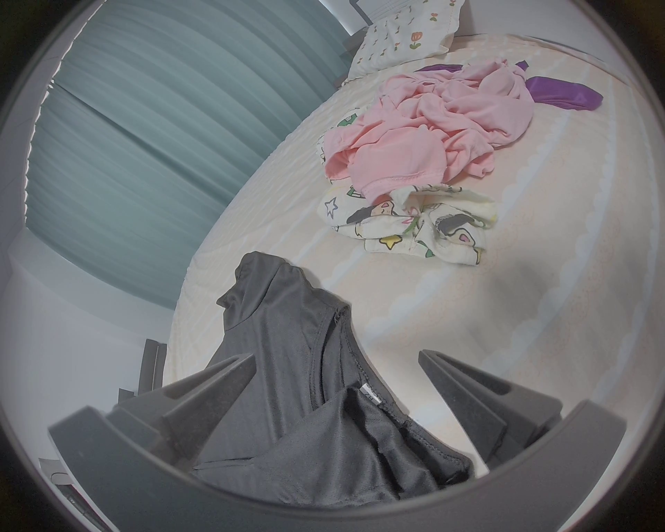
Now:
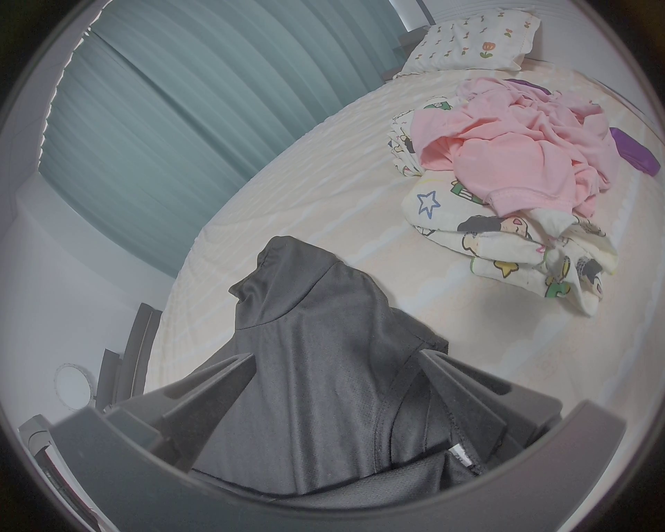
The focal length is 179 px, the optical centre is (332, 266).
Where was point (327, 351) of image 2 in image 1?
[281, 328]
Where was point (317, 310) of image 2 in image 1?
[274, 302]
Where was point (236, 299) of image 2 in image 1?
[223, 309]
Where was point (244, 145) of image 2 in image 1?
[218, 173]
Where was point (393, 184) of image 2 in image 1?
[324, 194]
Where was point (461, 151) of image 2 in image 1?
[354, 159]
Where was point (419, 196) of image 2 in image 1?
[325, 204]
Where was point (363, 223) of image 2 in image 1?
[302, 231]
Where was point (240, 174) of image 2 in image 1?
[218, 200]
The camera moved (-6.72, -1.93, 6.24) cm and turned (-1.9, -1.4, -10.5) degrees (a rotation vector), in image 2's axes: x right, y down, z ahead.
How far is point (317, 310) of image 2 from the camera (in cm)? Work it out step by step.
In image 1: (274, 302)
Lens distortion: small
Corrected for the turn = (274, 302) rotated by (1.9, 1.4, 10.5) degrees = (274, 285)
Shift in x = 274 - 317 = -43 px
Pixels from centre = 274 - 332 = -58 px
Depth = (focal length * move right - pixels from centre * move ahead) / shift = (179 * (-6.72) - (-58) * 6.24) / (-43) = (-1202.88 - (-361.92)) / (-43) = -840.96 / (-43) = 19.6 cm
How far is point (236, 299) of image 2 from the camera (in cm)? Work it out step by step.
In image 1: (223, 309)
Lens distortion: too large to triangulate
Estimated depth: about 29.5 cm
